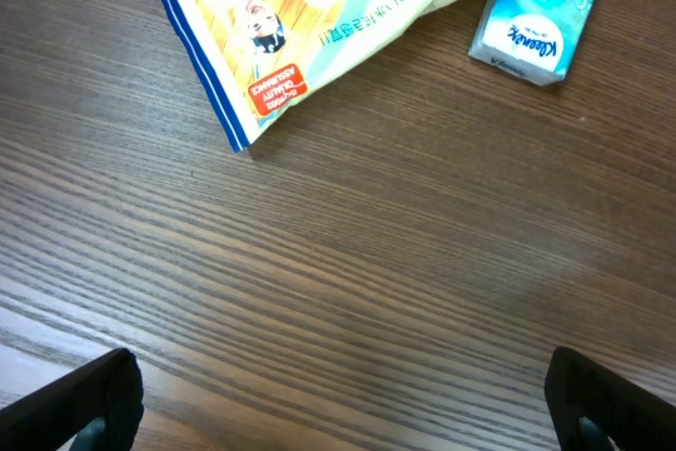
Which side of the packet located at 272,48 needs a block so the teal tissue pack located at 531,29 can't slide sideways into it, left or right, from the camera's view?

right

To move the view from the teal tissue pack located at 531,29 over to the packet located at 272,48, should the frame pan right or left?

left

